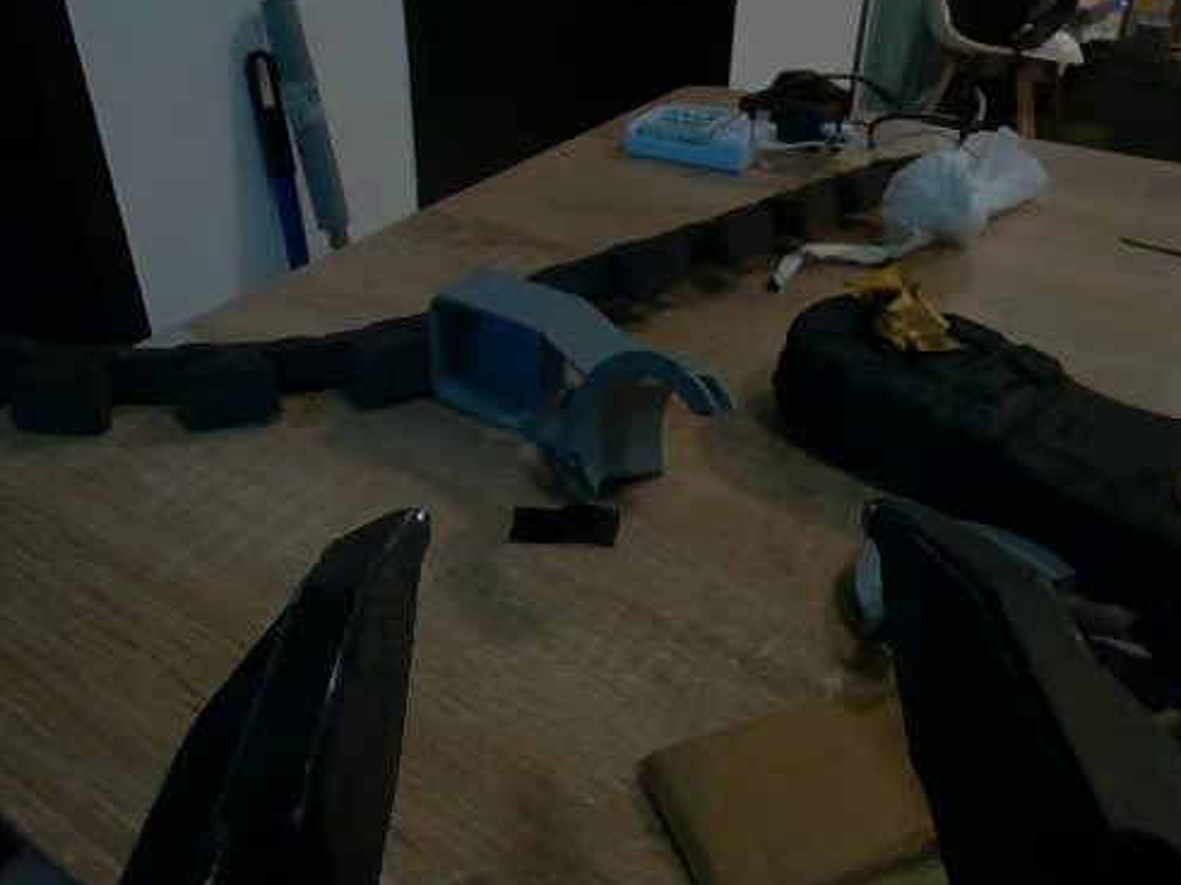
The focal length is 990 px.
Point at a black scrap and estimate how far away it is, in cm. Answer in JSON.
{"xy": [564, 525], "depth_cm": 31.2}
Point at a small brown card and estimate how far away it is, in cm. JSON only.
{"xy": [792, 806], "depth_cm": 21.9}
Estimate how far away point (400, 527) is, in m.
0.104
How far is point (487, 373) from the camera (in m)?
0.366
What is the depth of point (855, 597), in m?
0.280
